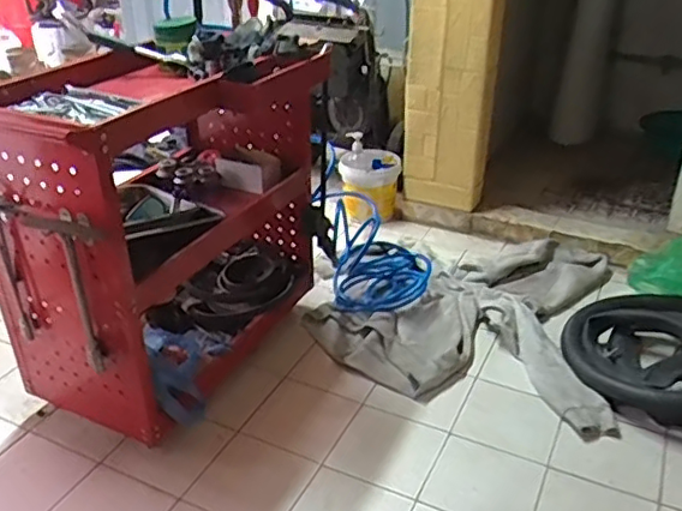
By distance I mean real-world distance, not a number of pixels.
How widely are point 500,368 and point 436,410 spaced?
0.786ft

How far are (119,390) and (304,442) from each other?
0.41 metres

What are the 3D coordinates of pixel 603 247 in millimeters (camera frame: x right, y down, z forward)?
(892, -27, 2356)

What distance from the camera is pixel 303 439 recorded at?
146.8 centimetres

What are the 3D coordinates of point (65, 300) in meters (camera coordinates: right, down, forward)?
(-0.534, 0.087, 1.287)

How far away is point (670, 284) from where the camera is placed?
1973 millimetres

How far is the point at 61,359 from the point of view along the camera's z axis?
1.35m

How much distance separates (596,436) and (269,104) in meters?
1.05

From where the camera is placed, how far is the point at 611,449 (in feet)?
4.91

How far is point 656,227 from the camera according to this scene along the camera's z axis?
2.48 m

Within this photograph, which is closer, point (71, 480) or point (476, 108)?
point (71, 480)

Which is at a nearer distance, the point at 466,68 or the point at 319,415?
the point at 319,415

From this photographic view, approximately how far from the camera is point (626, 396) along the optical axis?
5.111 ft

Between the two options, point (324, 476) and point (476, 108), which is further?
point (476, 108)

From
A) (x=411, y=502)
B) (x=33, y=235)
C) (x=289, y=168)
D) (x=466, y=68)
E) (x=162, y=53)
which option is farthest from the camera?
(x=466, y=68)

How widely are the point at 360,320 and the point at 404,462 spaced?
498mm

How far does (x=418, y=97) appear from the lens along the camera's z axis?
2.29 metres

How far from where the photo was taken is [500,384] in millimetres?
1669

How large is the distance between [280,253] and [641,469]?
1.01 m

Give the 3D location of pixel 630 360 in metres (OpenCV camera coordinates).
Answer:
(0.736, 0.267, 1.762)

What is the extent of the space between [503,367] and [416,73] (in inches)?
41.49

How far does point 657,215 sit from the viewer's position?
266.6 centimetres

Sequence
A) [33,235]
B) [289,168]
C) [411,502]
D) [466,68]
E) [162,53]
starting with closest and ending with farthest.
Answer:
[33,235] → [411,502] → [162,53] → [289,168] → [466,68]
